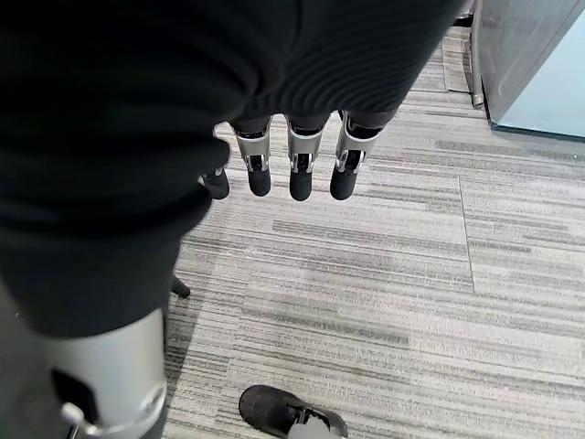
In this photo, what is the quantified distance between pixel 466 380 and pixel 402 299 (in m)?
0.16

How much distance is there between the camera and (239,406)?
0.50 m

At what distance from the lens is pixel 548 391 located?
47.8cm

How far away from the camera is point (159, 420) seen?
0.09 meters

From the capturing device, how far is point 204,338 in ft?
1.81

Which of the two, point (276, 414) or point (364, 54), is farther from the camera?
point (276, 414)

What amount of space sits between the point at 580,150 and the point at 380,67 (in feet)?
3.15

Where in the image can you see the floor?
[383,274]

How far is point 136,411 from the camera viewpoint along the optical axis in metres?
0.07

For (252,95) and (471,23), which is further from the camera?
(471,23)

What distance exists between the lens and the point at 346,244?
2.033 feet

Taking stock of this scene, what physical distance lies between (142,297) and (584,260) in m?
0.82

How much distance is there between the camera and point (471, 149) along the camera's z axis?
71.4 centimetres

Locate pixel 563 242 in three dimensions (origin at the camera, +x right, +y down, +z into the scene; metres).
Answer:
(0.588, 0.017, 0.593)

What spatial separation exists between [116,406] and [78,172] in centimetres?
5.6

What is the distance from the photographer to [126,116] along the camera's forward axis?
4.5cm

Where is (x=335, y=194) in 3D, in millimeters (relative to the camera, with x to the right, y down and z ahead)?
(37, -26, 188)

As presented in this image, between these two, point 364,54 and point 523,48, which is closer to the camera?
point 364,54
